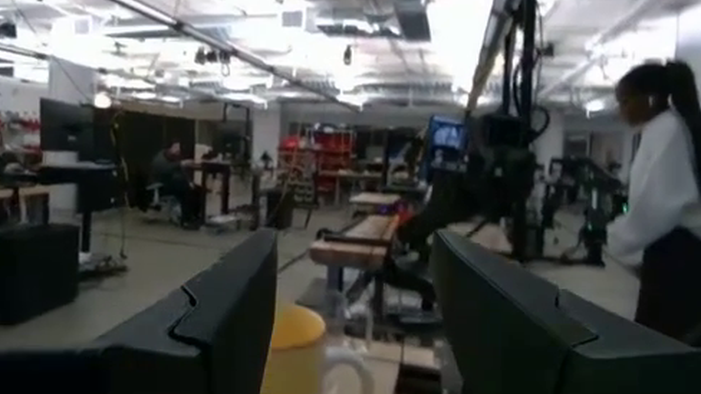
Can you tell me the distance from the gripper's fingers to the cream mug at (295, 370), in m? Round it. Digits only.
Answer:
0.19
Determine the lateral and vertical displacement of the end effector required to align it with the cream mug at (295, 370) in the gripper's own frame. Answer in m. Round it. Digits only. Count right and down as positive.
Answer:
-0.03, 0.15
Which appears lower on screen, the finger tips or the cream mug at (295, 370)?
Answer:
the cream mug at (295, 370)
